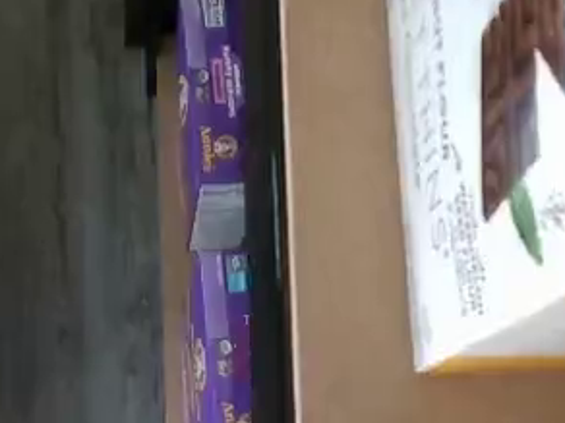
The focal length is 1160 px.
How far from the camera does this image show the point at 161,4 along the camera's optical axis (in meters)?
0.965

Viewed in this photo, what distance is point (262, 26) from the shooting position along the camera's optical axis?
13.17 inches

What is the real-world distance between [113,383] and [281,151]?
0.710m

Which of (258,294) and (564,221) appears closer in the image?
(564,221)

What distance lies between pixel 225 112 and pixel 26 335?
324 mm

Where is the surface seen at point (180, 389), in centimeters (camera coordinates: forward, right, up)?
(92.1, -8.1, -14.1)

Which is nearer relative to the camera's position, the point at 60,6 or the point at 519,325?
the point at 519,325

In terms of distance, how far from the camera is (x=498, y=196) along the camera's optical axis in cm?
21.6

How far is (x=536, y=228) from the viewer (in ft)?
0.648

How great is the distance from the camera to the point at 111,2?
1.076m

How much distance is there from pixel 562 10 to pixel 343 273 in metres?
0.117

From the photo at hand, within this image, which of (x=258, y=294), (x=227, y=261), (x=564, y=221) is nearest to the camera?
(x=564, y=221)

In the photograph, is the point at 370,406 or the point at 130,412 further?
the point at 130,412

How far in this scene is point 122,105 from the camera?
41.36 inches

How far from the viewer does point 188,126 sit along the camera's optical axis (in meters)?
0.781

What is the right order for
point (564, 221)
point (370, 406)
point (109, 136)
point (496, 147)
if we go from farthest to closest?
point (109, 136), point (370, 406), point (496, 147), point (564, 221)

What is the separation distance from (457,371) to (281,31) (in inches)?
3.89

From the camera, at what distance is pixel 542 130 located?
19.2 cm

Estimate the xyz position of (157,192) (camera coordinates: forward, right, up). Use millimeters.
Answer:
(1033, -110, 17)

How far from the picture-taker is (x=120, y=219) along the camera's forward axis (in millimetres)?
1021

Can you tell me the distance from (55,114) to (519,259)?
872mm

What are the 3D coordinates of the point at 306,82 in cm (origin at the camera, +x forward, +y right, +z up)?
(29.9, 0.6, 3.3)

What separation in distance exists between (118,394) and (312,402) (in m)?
0.724
